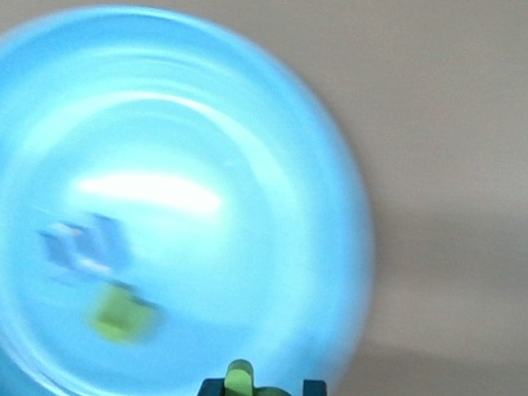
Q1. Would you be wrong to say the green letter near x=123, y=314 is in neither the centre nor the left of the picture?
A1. yes

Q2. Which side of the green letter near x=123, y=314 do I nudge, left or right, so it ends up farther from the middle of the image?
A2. right

